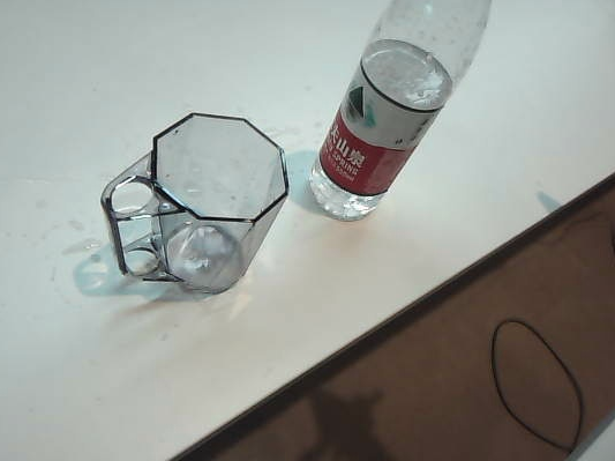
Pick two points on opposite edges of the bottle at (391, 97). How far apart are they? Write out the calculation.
True size ≈ 6.0 cm
Edge pixels: (353, 78), (433, 119)
Size in pixels = √((433 - 353)² + (119 - 78)²) = 90 px
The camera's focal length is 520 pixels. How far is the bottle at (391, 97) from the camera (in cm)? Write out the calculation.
Distance from the camera = focal length × true size / size in pixels = 520 × 6.0 / 90 = 34.7 cm
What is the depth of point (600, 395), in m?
1.26
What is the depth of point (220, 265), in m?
0.34
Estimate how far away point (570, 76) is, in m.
0.65
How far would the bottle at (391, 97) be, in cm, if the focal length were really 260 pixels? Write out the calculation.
Distance from the camera = focal length × true size / size in pixels = 260 × 6.0 / 90 = 17.3 cm
